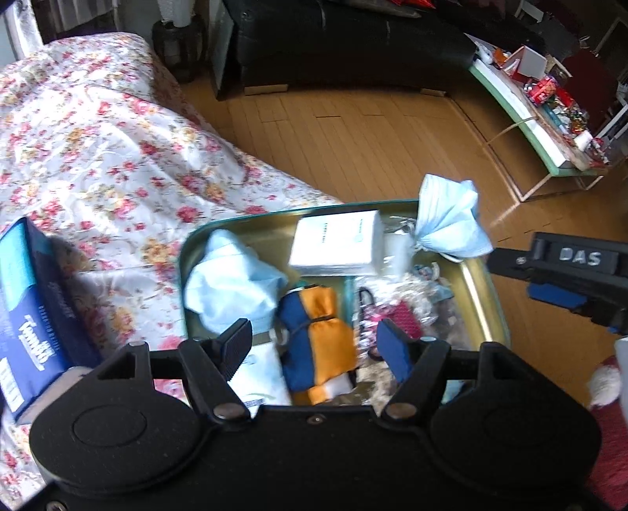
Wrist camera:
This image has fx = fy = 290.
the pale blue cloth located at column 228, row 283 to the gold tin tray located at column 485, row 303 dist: 10.9 inches
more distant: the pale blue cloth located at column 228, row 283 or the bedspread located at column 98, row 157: The bedspread
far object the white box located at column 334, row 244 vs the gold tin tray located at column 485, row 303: The gold tin tray
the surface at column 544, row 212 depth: 40.7 inches
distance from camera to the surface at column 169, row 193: 11.3 inches
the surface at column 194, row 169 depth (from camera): 13.0 inches
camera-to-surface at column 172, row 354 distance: 3.5 inches
